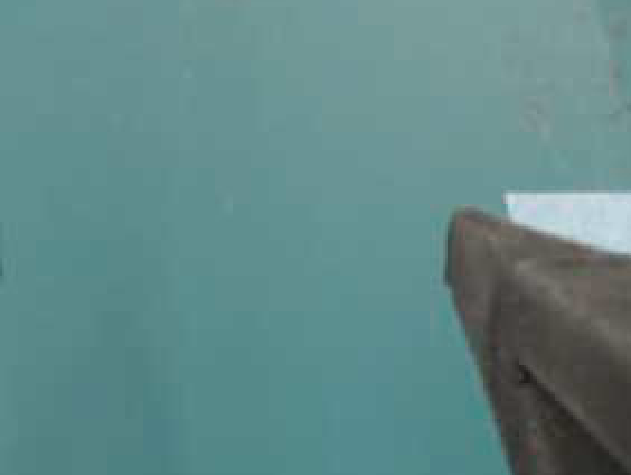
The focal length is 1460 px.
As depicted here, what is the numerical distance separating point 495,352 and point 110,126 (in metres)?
0.187

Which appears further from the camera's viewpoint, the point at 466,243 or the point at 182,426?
the point at 182,426

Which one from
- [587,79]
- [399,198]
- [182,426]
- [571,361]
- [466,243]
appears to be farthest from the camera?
[587,79]

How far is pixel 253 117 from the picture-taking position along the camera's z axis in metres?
0.328

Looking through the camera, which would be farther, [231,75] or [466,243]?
[231,75]

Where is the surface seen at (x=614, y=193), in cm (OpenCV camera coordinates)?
(6.6, -1.0, 33.0)

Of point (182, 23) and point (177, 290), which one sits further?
point (182, 23)

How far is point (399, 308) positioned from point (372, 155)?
4.0cm

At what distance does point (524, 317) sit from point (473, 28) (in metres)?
0.225

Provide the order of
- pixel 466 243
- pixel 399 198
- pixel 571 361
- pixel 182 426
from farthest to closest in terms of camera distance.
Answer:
pixel 399 198
pixel 182 426
pixel 466 243
pixel 571 361

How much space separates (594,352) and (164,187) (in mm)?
201

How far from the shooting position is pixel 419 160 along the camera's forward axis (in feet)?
1.075

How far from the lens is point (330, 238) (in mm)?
311

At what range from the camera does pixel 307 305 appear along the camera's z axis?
0.986 ft

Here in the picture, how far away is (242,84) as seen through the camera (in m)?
0.333

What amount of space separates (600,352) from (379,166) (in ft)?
0.682

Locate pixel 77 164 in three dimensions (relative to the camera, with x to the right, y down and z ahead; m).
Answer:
(-0.052, -0.016, 0.313)

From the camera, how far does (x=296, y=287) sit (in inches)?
11.91

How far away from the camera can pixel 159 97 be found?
1.074 ft

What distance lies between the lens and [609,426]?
120mm

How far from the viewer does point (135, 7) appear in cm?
34.2

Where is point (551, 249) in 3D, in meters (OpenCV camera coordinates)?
(0.022, 0.001, 0.136)

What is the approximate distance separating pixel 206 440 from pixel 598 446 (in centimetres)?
15.7
